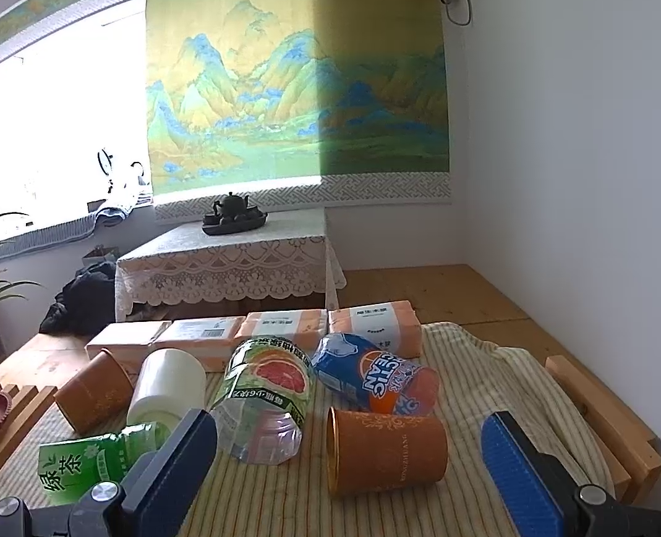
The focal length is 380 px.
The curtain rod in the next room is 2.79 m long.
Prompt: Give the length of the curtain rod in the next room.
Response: The curtain rod in the next room is 2.79 m long.

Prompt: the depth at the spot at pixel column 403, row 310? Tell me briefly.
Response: It's roughly 0.485 metres from the lens.

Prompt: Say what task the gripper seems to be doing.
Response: Reaching to pick up objects on striped cloth

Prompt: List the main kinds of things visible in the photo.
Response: Bottles, cups, tissue packs, a white roll, a table, a teapot

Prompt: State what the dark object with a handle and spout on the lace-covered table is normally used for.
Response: Brewing and pouring tea

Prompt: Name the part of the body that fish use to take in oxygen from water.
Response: Fish use their gills to take in oxygen from water.

